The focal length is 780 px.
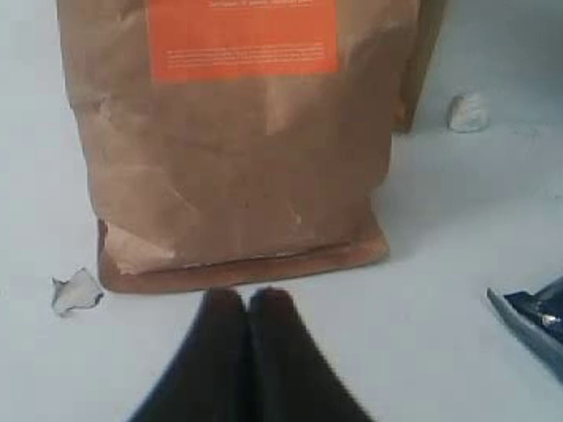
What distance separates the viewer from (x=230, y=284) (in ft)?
1.062

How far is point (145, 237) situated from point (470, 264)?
136 millimetres

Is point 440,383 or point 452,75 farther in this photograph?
point 452,75

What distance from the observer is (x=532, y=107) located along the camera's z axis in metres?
0.410

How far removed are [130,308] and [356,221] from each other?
9.6 centimetres

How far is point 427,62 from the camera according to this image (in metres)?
0.387

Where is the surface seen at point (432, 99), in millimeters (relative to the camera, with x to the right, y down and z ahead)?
(80, -59, 415)

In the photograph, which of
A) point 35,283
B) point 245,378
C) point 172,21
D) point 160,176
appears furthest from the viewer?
point 35,283

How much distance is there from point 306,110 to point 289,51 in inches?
0.93

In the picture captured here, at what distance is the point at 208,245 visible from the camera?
305mm

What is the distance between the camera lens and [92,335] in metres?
0.304

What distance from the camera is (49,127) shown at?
1.278ft

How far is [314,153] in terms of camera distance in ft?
0.932

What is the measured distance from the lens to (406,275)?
13.00 inches

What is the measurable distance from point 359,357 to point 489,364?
48 millimetres

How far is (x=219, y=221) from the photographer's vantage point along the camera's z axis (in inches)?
11.71

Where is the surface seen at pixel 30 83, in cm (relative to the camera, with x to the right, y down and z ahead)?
(-13.7, -6.9, 41.6)

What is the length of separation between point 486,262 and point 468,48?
0.530 ft

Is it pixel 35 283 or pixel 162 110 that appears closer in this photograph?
pixel 162 110

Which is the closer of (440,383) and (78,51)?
(78,51)

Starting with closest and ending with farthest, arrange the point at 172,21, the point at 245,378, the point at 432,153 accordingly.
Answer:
the point at 245,378, the point at 172,21, the point at 432,153

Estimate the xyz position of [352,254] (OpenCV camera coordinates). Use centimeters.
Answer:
(2.9, 1.8, 32.9)
